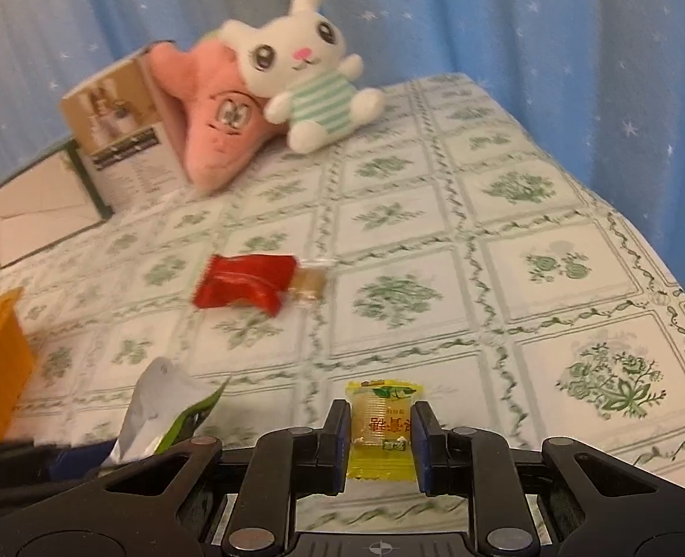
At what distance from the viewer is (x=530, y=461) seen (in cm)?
8.2

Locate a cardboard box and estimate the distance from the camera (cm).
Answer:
(119,134), 48.3 cm

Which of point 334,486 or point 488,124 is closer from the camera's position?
point 334,486

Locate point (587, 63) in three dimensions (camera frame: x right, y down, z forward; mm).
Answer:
(377, -349, 559)

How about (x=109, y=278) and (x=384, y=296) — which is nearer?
(x=384, y=296)

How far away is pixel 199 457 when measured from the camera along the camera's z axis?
8.2cm

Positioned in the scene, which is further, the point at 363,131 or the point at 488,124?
the point at 363,131

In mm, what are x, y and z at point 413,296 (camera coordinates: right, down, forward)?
(42, 10, 260)

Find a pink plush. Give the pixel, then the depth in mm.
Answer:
[219,122], 472 mm

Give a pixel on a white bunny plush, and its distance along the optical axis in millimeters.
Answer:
(310, 75), 427 millimeters

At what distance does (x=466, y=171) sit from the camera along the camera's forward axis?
0.35m

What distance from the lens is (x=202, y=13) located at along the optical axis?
0.64m

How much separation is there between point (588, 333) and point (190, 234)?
1.151 ft

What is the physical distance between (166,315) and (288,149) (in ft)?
0.87

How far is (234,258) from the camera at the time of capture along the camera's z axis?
299mm

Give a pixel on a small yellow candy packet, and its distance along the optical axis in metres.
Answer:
(382,426), 0.132 metres

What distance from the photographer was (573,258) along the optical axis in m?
0.24

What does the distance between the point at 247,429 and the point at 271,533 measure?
0.17 metres

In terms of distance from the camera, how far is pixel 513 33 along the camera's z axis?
569mm

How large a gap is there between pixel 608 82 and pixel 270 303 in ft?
2.08

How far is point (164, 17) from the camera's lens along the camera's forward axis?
658 millimetres
